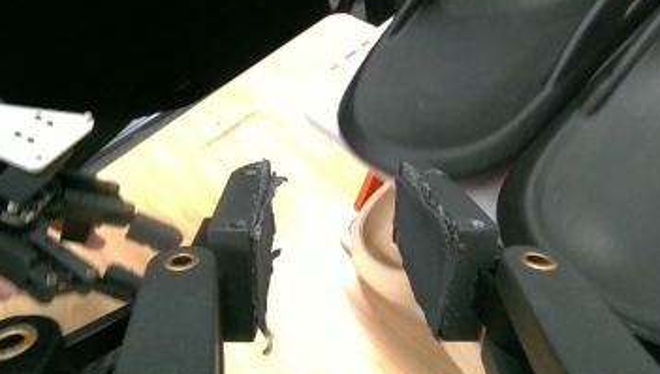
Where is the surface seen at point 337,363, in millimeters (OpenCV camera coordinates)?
(5, 132, 310)

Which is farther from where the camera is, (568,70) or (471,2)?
(471,2)

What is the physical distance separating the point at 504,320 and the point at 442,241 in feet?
0.053

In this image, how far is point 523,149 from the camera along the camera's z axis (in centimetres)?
17.8

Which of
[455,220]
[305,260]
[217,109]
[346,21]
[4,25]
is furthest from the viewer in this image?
[4,25]

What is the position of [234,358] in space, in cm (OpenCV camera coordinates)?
(-7.6, 13.5, 32.2)

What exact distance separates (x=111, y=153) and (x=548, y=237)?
1466mm

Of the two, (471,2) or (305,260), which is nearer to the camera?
(471,2)

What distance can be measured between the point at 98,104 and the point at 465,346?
131.9cm

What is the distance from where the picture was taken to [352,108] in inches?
8.18

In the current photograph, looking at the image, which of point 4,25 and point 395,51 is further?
point 4,25

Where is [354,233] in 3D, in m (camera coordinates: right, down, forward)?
(0.017, 0.035, 0.307)

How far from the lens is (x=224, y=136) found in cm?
46.7

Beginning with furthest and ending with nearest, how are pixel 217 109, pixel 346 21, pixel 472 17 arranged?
pixel 346 21
pixel 217 109
pixel 472 17

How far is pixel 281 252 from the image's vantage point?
0.368m

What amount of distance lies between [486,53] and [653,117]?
0.072 meters

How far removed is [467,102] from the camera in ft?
0.619

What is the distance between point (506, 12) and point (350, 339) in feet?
0.803

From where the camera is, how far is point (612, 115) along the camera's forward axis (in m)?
0.171

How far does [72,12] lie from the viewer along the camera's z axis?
1.030 metres

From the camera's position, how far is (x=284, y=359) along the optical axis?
0.317 meters

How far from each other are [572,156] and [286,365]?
246 mm

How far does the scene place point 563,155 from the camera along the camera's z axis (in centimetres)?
16.7
